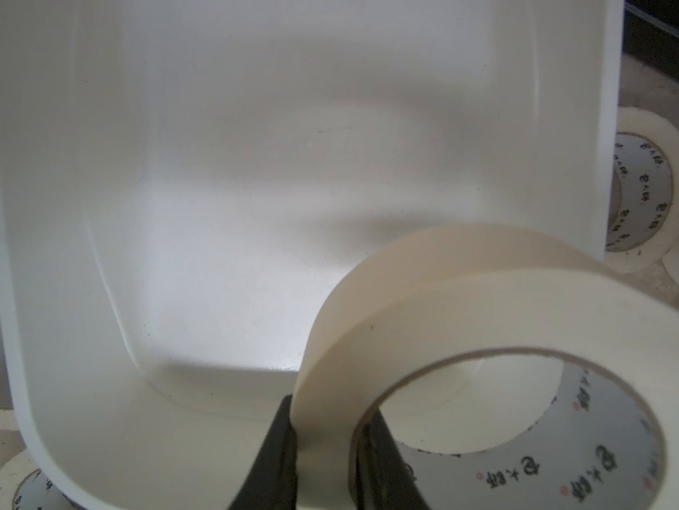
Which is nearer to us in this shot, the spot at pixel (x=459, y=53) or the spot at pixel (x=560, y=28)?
spot at pixel (x=560, y=28)
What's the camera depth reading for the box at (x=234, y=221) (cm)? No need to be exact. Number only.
23
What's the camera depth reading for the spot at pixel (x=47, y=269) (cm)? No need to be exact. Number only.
16
